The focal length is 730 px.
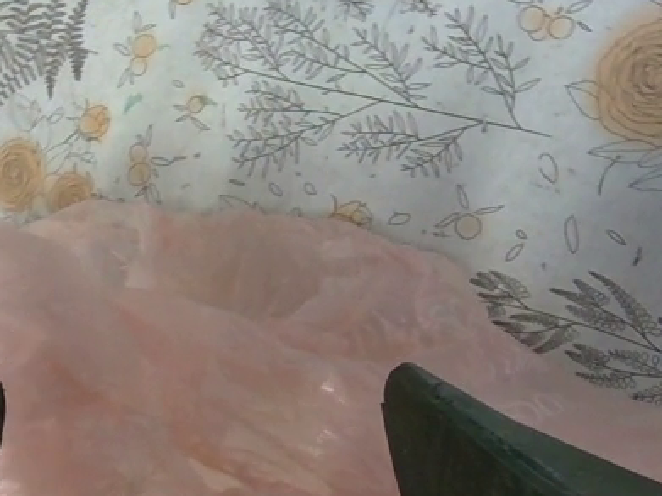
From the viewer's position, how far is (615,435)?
25.5cm

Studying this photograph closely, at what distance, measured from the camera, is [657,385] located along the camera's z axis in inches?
10.25

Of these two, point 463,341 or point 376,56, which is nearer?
point 463,341

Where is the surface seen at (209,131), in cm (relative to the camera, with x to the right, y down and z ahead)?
(-5.5, -5.2, 32.7)

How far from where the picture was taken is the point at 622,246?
0.267 metres

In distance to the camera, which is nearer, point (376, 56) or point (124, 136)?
point (376, 56)

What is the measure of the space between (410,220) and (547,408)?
0.274 feet

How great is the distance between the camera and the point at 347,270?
281 millimetres

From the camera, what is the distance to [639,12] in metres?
0.271

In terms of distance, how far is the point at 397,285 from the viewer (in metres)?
0.277

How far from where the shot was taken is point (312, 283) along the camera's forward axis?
279 mm

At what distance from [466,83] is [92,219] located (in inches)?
6.54

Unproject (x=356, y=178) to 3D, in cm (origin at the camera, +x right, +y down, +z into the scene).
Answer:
(0.9, -2.7, 30.1)

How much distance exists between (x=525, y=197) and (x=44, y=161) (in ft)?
0.756

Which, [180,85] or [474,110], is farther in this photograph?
[180,85]

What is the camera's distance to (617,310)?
0.266 m

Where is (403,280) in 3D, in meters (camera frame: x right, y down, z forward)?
(0.025, 0.012, 0.278)

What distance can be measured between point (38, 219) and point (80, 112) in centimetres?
5.7

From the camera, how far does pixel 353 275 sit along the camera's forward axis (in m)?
0.279

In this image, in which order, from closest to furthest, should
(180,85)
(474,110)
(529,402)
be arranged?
(529,402) < (474,110) < (180,85)

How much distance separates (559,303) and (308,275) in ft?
0.290

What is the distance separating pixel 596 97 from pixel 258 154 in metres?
0.129

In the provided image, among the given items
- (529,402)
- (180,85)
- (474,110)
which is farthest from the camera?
(180,85)
